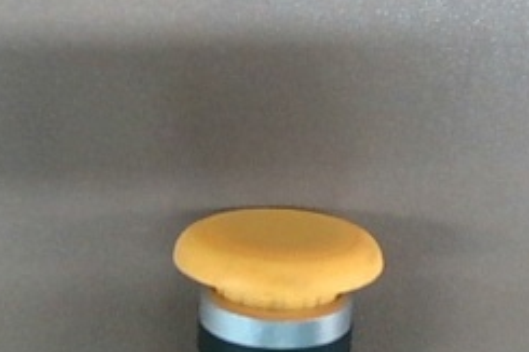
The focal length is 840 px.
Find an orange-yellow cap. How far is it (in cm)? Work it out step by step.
Location: (281, 264)
Endpoints: (176, 245), (377, 276)
Apparent size = √((377 - 176)² + (276 - 245)²) = 203 px
Actual size ≈ 3.9 cm
Distance from the camera = focal length × actual size / apparent size = 840 × 3.9 / 203 = 16.1 cm
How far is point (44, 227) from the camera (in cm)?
17.6
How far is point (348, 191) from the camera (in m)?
0.177
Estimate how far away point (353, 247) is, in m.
0.166
